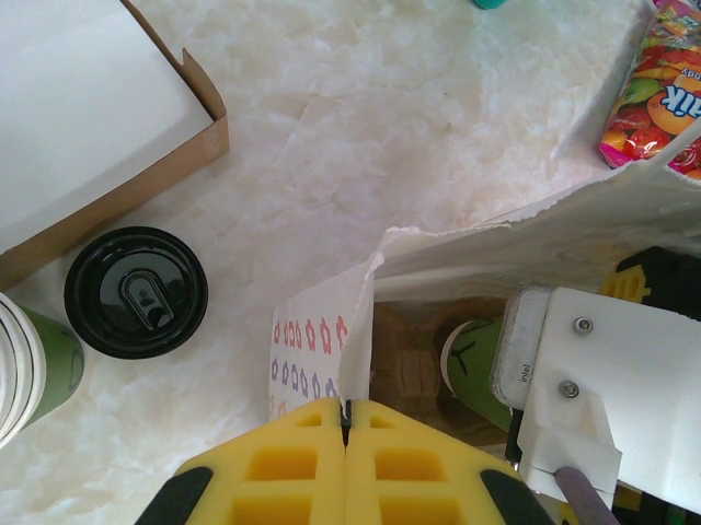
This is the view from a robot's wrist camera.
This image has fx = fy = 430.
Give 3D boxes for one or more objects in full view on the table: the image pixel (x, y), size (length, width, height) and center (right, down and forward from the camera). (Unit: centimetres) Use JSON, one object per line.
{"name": "black plastic cup lid", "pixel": [133, 292], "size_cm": [8.8, 8.6, 3.8], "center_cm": [-14.8, 2.3, 30.4]}

